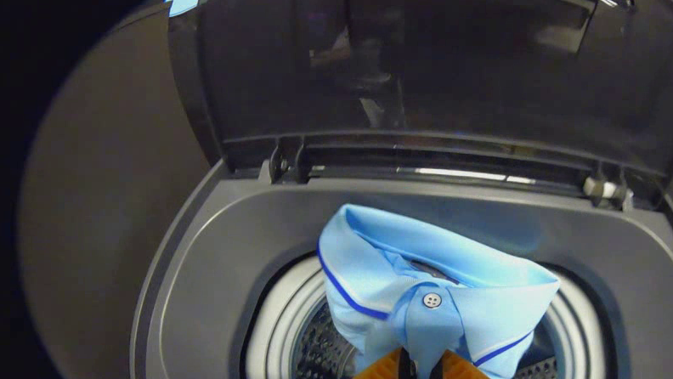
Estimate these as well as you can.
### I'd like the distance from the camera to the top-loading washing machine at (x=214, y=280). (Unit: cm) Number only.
18.4

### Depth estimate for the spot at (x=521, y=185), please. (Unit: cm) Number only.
15.9

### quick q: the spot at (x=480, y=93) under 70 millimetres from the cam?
No.

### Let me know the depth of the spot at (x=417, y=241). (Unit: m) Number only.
0.158

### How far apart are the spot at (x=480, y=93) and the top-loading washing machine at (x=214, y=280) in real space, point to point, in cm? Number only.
22.7

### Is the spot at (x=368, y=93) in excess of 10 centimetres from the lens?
Yes.

